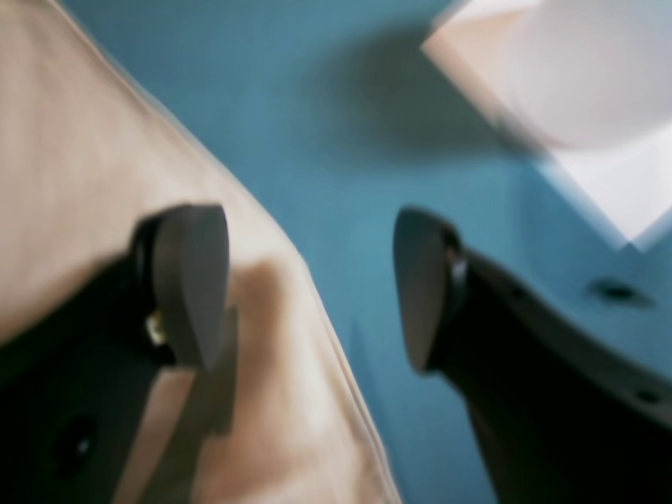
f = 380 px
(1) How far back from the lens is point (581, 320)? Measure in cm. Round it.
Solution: ~19 cm
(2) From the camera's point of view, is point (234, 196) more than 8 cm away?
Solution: Yes
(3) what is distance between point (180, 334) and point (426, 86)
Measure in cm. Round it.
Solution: ~17 cm
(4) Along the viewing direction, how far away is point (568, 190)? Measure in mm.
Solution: ~194 mm
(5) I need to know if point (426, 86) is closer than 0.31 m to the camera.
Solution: Yes
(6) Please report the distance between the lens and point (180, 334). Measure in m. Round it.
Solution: ~0.08 m
